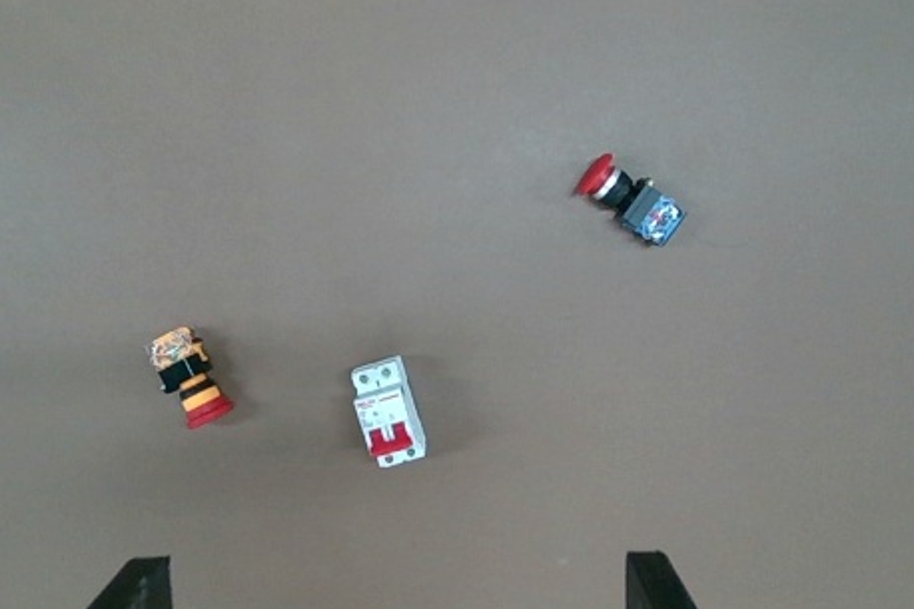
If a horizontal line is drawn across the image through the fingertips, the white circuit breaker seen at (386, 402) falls above it.
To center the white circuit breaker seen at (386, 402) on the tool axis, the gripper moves 3.2 cm left and 7.1 cm down.
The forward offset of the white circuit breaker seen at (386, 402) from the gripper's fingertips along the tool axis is 39.5 cm.
